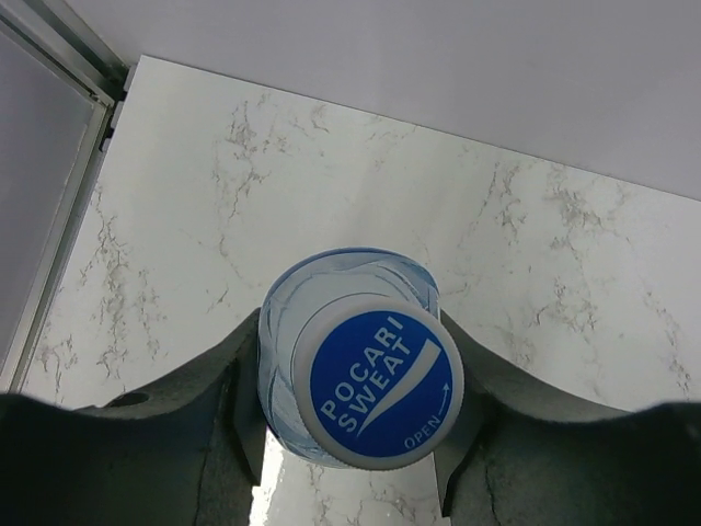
Query: Where along the depth axis is point (x=294, y=179), counting from the camera? Reply in plain English.
Result: The z-distance from the camera to point (x=294, y=179) is 11.5 inches.
Query: What's the distance to point (x=310, y=145) from the camera position? Reply in plain English.
Result: The camera's distance to point (x=310, y=145) comes out to 11.6 inches.
Query: From this vantage point, how far off is point (x=346, y=422)? Reply in plain English.
Result: In this image, the depth of point (x=346, y=422) is roughly 2.8 inches.
